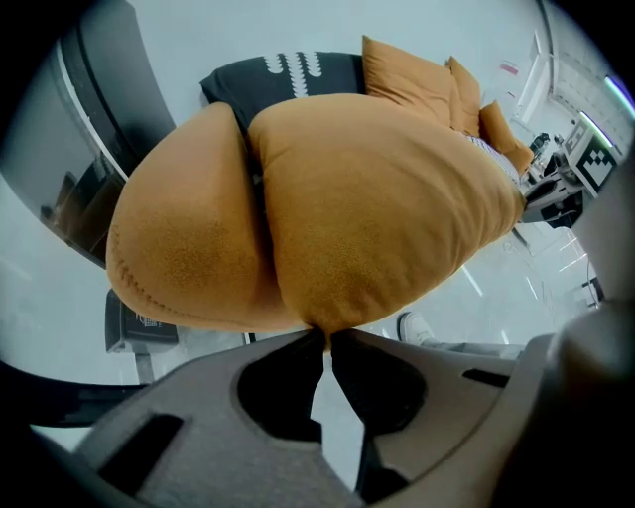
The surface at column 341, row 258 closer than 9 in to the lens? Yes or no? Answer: Yes.
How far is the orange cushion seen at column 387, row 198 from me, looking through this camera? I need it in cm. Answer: ~9.8 cm.
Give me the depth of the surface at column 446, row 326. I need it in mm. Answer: ~491 mm.
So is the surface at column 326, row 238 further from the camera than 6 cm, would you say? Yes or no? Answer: Yes.
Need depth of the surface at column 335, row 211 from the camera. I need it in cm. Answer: ~10.4 cm.
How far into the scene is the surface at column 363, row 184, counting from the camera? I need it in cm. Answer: ~10.0 cm.
